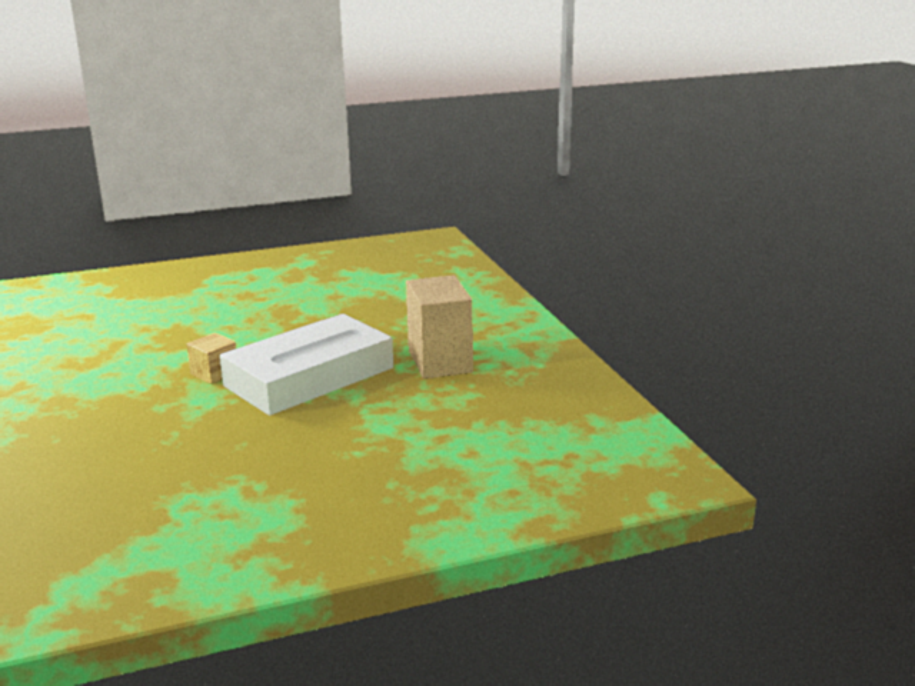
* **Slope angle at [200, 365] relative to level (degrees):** 90
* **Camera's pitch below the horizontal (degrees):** 25
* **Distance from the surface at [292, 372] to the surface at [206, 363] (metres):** 0.098
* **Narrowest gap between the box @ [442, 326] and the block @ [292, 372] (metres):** 0.022
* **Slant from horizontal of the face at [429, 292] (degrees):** 0
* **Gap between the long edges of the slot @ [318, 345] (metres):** 0.022
